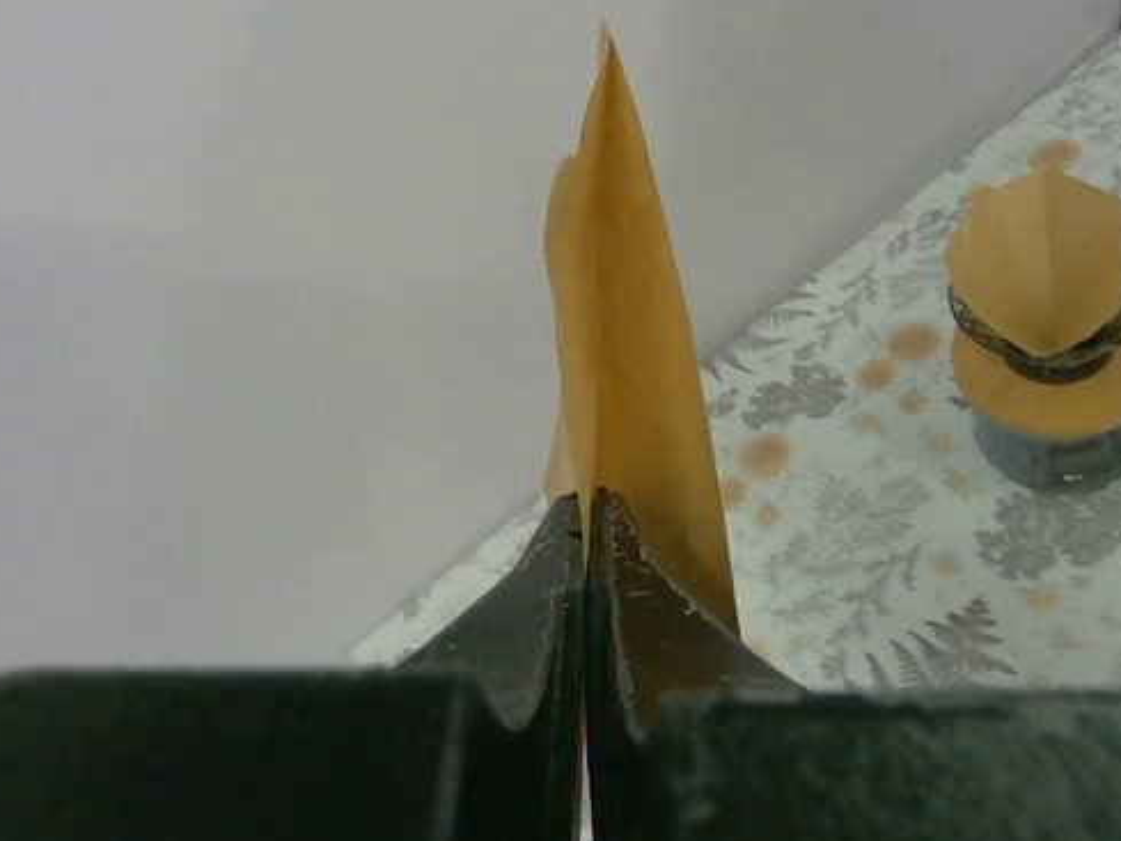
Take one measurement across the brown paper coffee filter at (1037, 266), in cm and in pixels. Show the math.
True span: about 9.6 cm
Edges: (1004, 335), (1080, 182)
Apparent span = sqrt((1080 - 1004)^2 + (335 - 182)^2) = 171 px
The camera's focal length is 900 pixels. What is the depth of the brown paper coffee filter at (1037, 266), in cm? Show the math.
Depth = focal length * true span / apparent span = 900 * 9.6 / 171 = 50.5 cm
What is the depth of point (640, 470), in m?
0.16
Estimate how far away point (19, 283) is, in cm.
48.8
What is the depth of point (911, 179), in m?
0.80
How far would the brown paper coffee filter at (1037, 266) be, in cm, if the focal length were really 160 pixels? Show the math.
Depth = focal length * true span / apparent span = 160 * 9.6 / 171 = 9.0 cm
